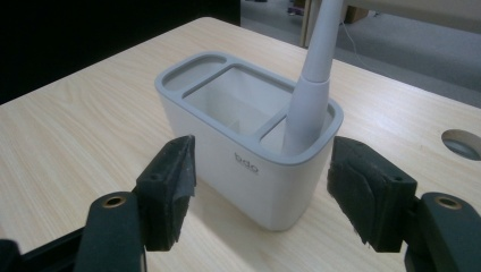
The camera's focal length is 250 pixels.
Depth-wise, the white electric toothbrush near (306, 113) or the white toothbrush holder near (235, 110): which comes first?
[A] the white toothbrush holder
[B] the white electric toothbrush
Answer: B
